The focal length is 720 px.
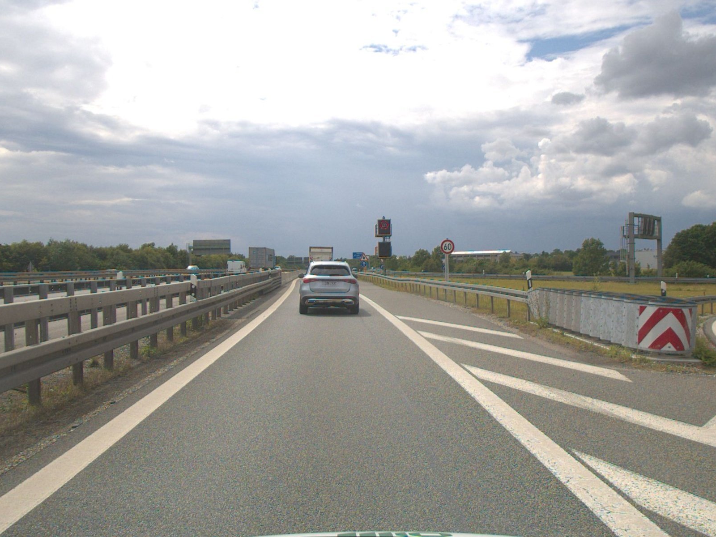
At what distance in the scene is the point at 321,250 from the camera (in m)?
66.5

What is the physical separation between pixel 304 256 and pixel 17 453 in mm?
60548

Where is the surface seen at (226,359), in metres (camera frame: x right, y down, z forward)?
(-2.23, 1.46, 12.22)

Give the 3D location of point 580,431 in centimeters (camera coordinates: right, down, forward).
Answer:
(211, 147, 686)

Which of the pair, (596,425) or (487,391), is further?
(487,391)

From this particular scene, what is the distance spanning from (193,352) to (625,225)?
74019 millimetres

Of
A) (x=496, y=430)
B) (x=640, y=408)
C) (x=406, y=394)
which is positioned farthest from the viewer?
(x=406, y=394)

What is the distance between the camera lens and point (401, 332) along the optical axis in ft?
56.0

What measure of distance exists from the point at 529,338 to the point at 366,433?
10.0 metres

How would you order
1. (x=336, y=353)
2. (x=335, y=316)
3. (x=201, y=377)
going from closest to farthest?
(x=201, y=377)
(x=336, y=353)
(x=335, y=316)

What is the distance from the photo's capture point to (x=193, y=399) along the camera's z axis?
8.32 metres

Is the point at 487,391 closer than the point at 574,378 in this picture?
Yes

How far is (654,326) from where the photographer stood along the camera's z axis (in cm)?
1163

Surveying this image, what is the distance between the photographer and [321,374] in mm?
10238

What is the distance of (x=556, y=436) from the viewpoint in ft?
21.5

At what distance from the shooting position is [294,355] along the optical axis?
12473 mm

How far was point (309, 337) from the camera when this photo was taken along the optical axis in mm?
15808

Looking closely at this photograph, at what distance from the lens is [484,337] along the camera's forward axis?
15764 mm

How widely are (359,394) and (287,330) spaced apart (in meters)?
9.13

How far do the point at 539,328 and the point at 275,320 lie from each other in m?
7.47

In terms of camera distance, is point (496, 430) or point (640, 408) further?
point (640, 408)

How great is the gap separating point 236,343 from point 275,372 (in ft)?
13.9

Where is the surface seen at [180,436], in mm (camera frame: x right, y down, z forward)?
(-1613, 1448, 6559)
